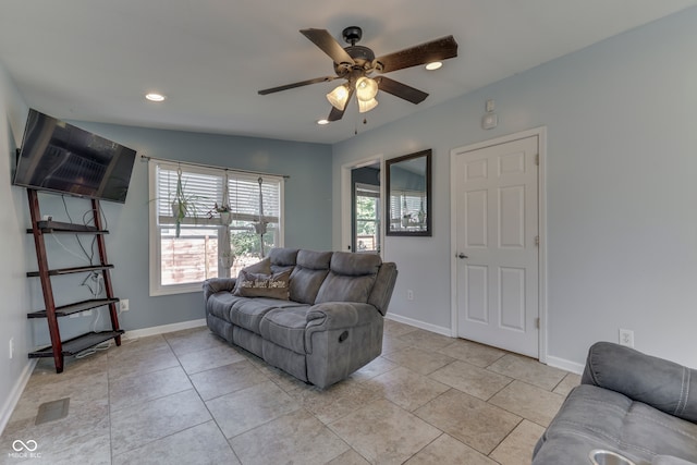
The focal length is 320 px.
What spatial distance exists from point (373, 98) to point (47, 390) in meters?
3.13

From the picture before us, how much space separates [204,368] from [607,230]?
339 centimetres

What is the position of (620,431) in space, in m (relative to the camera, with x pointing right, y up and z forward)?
(0.89, -0.66, 1.05)

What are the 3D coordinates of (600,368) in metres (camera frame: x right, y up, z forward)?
(1.06, -0.57, 1.34)

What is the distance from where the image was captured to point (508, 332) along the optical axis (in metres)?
3.00

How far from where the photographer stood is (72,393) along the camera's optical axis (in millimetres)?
2287

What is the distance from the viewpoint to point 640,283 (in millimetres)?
2256

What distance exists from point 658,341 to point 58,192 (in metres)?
4.80

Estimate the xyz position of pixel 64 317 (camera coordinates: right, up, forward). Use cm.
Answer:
(-283, -85, 317)

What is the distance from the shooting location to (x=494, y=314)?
3.09m

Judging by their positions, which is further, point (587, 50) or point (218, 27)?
point (587, 50)

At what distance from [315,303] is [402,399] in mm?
1208

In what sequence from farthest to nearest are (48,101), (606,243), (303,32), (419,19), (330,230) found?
(330,230), (48,101), (606,243), (419,19), (303,32)

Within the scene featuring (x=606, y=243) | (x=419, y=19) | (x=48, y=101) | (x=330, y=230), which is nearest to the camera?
(x=419, y=19)

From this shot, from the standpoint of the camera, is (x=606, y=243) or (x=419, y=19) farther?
(x=606, y=243)

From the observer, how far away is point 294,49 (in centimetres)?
229

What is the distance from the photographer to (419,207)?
3.76m

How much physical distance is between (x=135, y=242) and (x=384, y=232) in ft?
9.64

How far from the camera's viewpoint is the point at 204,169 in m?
3.96

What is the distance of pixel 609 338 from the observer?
2393mm

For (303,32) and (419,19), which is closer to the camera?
(303,32)

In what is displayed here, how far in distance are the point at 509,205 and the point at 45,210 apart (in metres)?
4.43

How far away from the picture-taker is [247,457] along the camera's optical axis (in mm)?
1619
